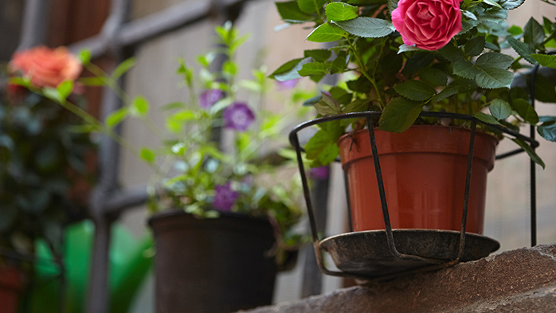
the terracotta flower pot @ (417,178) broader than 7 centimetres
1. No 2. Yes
2

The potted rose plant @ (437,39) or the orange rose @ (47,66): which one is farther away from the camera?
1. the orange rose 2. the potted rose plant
1

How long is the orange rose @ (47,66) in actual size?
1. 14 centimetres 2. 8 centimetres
2

